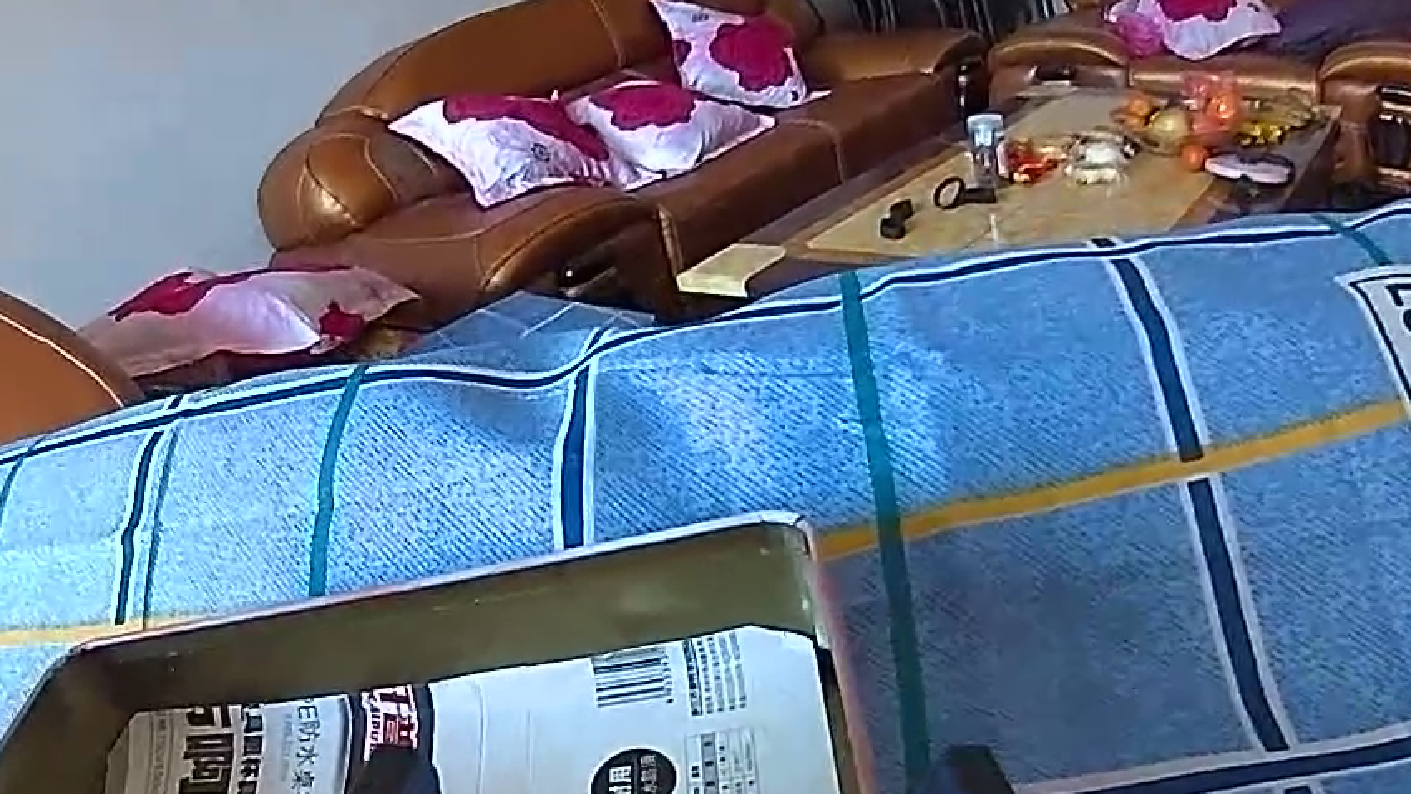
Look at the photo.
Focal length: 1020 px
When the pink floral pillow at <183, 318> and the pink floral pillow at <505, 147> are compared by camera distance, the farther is the pink floral pillow at <505, 147>.
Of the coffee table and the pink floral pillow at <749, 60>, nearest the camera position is the coffee table.
